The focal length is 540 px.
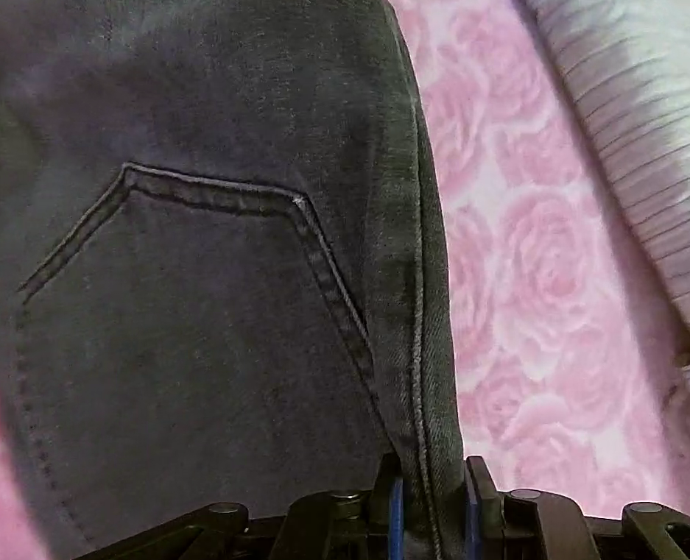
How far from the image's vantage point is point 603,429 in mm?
476

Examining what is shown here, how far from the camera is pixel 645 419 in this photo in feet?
1.683

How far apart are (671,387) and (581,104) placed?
1.102 feet

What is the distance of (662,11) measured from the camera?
0.528 metres

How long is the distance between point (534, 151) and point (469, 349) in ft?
0.695

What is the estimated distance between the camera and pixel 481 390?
0.409 metres

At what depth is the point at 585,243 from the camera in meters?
0.507

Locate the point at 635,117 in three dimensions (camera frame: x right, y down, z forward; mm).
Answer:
(276, -168, 474)

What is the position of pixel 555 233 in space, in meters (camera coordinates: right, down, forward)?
(0.193, -0.046, 0.487)

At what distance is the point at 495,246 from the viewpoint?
0.446 m

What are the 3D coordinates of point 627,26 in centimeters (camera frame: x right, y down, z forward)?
(27.2, -26.9, 46.8)

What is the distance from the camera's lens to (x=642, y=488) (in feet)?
1.611

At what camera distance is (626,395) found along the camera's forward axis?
50.2cm

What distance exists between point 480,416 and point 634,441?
0.734ft

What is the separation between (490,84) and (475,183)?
11.1 centimetres

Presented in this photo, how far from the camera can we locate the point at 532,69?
0.520 metres
